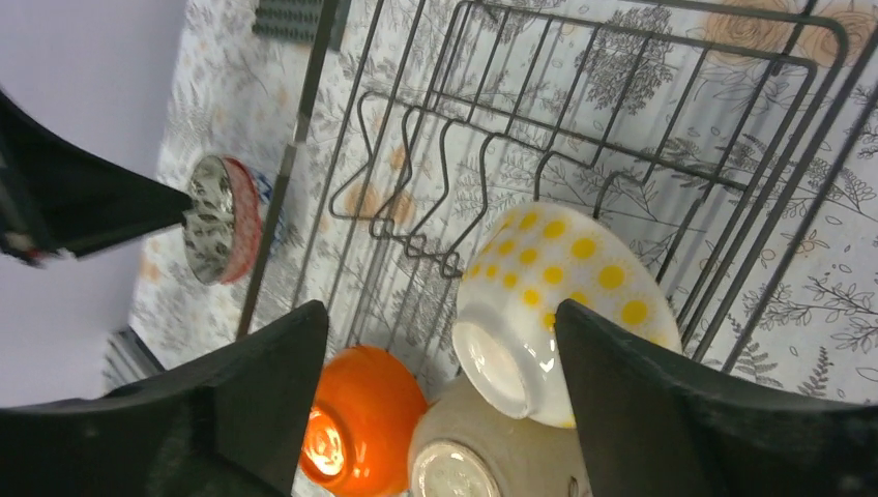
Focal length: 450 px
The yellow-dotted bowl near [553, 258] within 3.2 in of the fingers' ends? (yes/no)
yes
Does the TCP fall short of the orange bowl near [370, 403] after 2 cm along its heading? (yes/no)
yes
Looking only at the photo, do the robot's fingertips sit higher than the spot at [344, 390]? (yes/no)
yes
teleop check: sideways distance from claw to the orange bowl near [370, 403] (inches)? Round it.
2 in to the left
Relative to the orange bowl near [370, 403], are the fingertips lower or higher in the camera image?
higher
